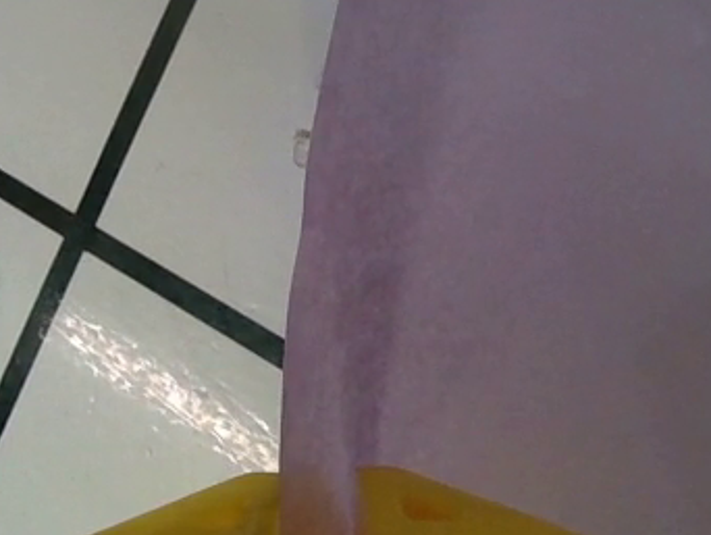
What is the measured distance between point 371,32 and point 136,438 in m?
0.067

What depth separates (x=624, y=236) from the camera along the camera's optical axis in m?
0.100

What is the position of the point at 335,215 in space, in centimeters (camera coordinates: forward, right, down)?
(11.1, -0.3, -0.7)

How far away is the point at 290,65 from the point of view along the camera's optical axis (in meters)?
0.111

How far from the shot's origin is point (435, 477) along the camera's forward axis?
0.361ft

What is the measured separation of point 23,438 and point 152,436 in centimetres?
2.2

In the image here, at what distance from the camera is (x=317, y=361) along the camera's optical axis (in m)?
0.113

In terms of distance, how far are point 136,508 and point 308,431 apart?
0.102 ft

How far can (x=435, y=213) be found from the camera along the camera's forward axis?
10.6cm

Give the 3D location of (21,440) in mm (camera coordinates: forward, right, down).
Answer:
(126, -52, 27)

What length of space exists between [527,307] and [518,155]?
0.062ft

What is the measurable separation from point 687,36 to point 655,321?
0.111 feet

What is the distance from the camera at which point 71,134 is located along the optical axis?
0.119 meters

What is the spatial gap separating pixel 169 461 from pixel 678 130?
3.22 inches

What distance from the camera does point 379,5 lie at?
0.106 metres

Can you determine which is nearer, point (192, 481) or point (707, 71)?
point (707, 71)

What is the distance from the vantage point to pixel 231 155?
0.114 m

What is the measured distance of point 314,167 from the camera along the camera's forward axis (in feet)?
0.365

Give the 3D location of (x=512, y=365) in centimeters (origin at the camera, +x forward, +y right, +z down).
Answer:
(10.5, 1.9, 1.2)

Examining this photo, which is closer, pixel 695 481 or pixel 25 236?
pixel 695 481
